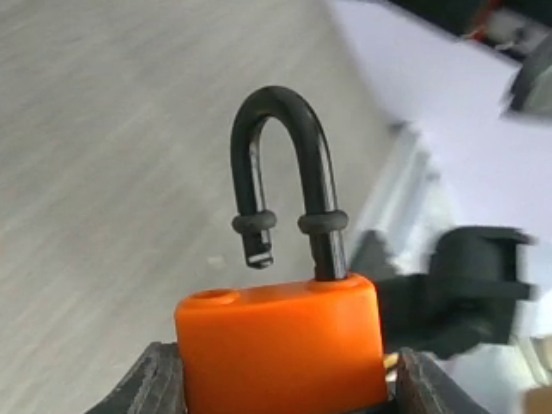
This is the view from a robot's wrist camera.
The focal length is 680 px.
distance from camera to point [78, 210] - 14.4 inches.
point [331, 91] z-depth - 25.5 inches.
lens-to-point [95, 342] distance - 13.7 inches.
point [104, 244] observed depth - 14.7 inches.
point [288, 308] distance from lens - 5.3 inches.
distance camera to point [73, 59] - 15.4 inches.
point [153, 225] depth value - 16.1 inches.
